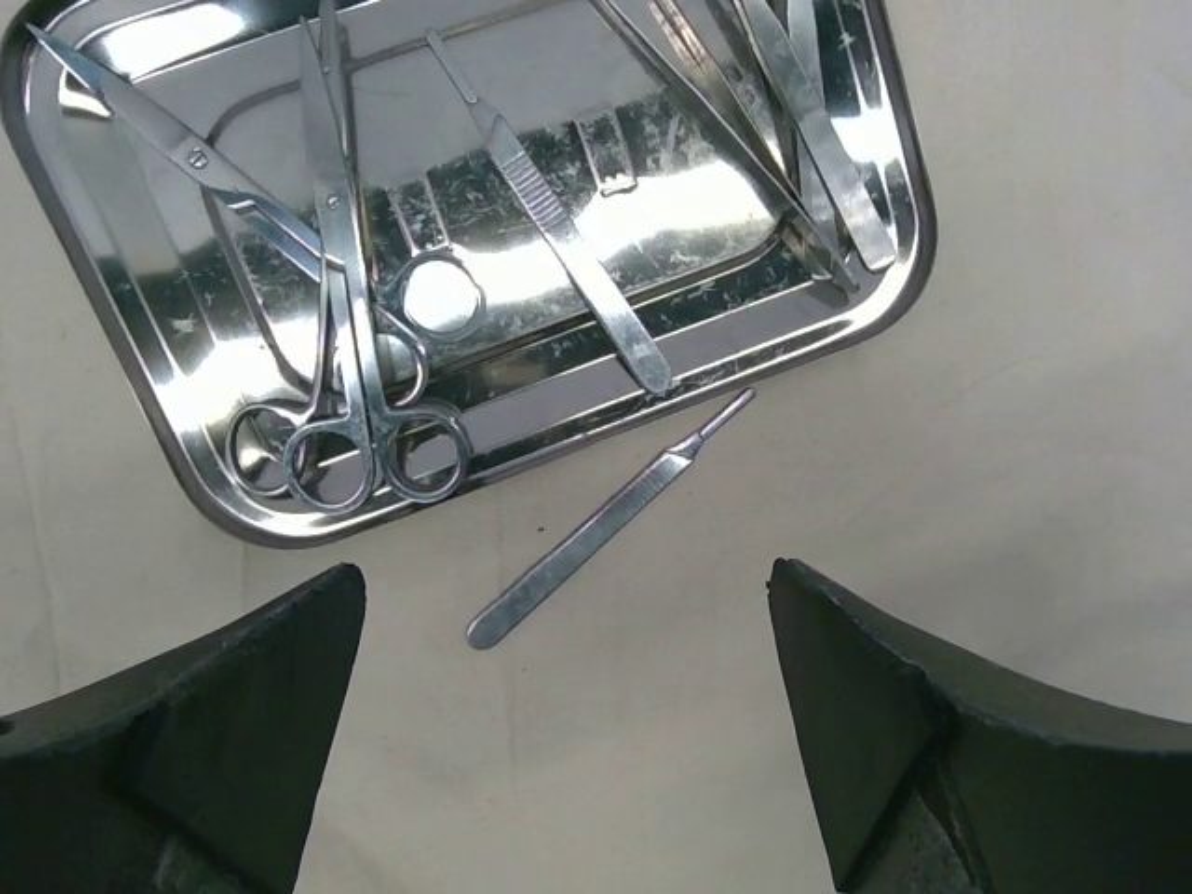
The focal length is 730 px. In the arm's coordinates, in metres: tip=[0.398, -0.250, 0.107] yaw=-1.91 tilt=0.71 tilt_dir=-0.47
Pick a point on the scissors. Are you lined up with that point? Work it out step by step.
Scissors: at (339, 261)
Where the gripper would land if lowered vertically: (548, 491)
Gap right in the picture ≈ -0.061 m
Gap up in the picture ≈ 0.071 m
Picture right, in the arm's axes = (cos(yaw), sin(yaw)) = (cos(-1.91), sin(-1.91)) = (-0.333, -0.943)
Picture up, in the arm's axes = (-sin(yaw), cos(yaw)) = (0.943, -0.333)
Move = gap right × picture right + gap up × picture up = -0.061 × (-0.333, -0.943) + 0.071 × (0.943, -0.333) = (0.087, 0.034) m
Target = tip + move = (0.398, -0.250) + (0.087, 0.034) = (0.485, -0.216) m
Distance to move = √(0.087² + 0.034²) = 0.093 m
Lined up (within 0.02 m)? 0.093 ≥ 0.02, so no
